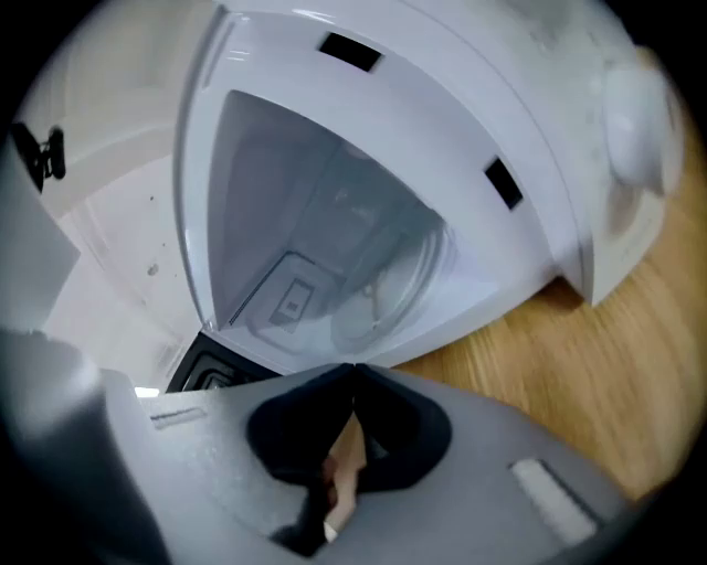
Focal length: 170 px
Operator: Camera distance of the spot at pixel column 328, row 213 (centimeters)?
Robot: 32.6
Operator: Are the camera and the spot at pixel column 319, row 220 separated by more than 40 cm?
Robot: nope
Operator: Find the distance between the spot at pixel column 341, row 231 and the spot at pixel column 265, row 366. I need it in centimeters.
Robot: 29.8
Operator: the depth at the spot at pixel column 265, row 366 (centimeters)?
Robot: 22.5
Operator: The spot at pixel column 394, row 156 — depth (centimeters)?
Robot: 5.4
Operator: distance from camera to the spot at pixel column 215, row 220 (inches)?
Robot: 3.6
